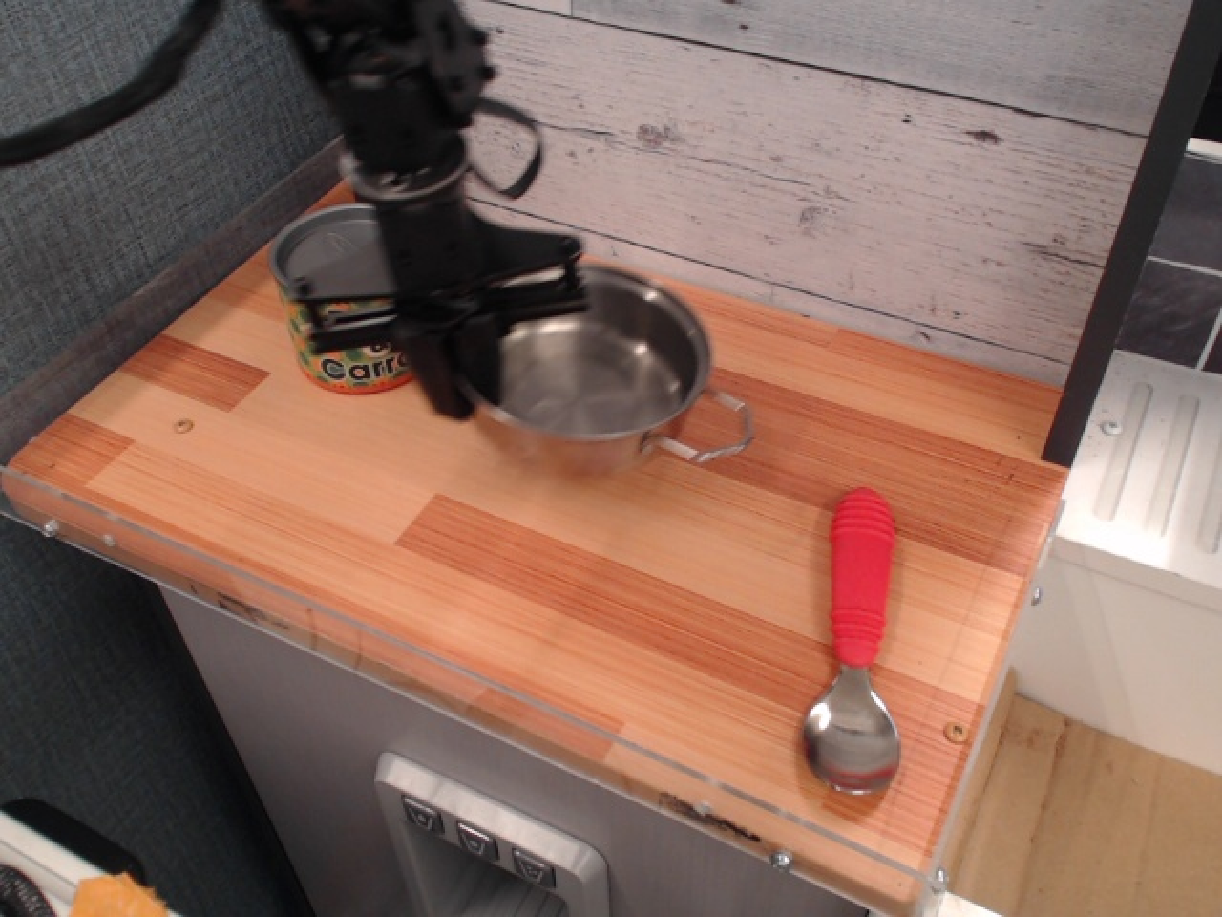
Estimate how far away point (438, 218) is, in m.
0.38
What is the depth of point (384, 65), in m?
0.34
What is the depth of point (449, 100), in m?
0.34
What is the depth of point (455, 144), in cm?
37.2
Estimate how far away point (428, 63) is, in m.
0.34
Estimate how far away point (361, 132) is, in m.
0.35
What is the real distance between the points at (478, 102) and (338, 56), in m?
0.04
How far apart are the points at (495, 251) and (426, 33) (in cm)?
9.6
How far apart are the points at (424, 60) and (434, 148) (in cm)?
2.6
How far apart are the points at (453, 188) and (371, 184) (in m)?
0.03
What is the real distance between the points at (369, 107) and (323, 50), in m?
0.03
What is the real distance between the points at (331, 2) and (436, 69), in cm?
5.1
